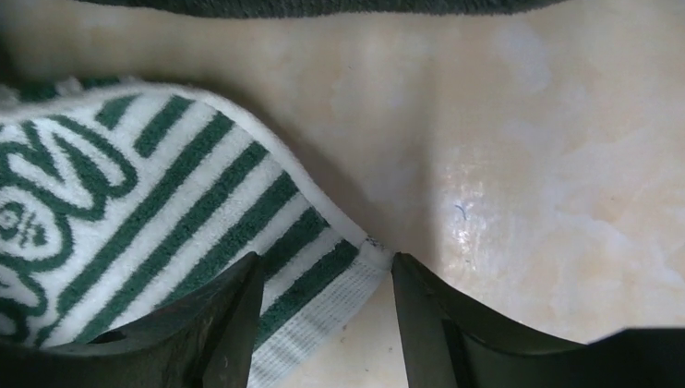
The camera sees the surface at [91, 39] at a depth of 14.8 centimeters.
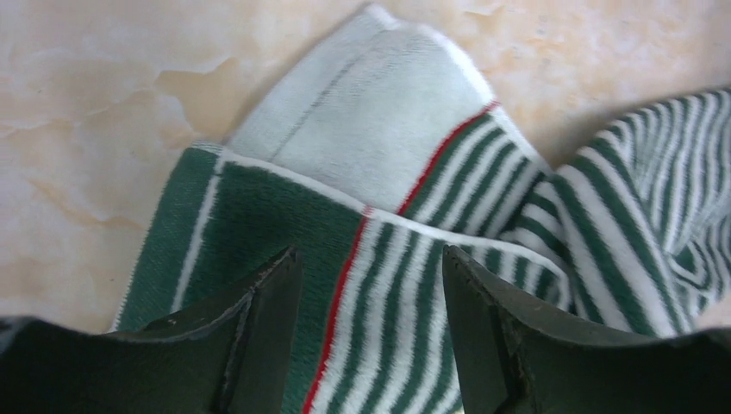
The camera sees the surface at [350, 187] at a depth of 18.2 centimeters.
